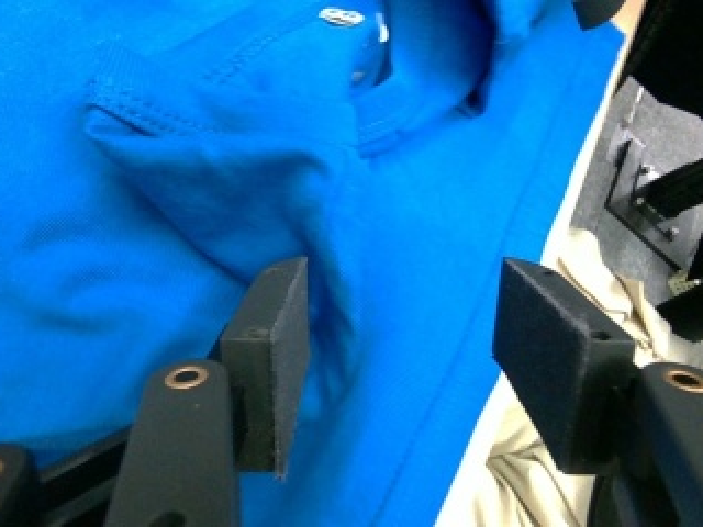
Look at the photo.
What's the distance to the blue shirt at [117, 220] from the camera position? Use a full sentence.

From where the picture was taken, the blue shirt at [117, 220] is about 135 mm away.

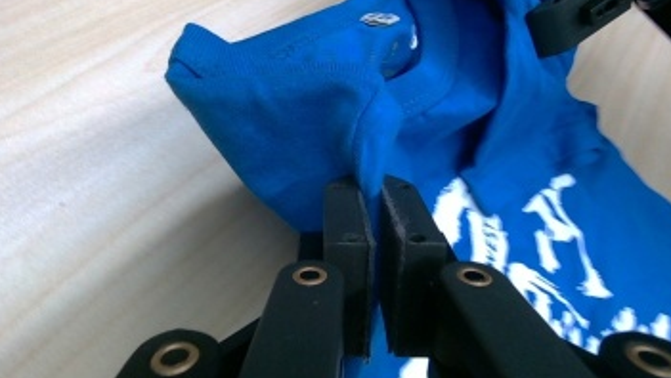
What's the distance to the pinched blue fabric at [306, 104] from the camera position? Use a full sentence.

From where the picture was taken, the pinched blue fabric at [306, 104] is about 108 mm away.

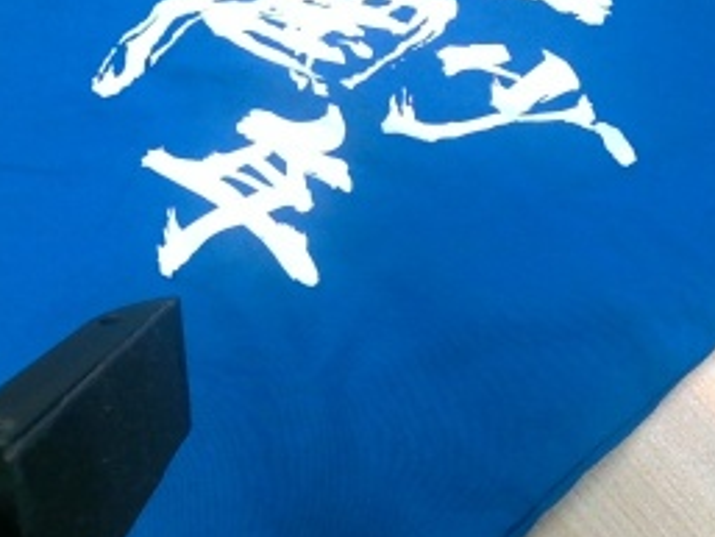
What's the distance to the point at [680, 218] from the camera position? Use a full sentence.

From where the picture was taken, the point at [680, 218] is about 163 mm away.

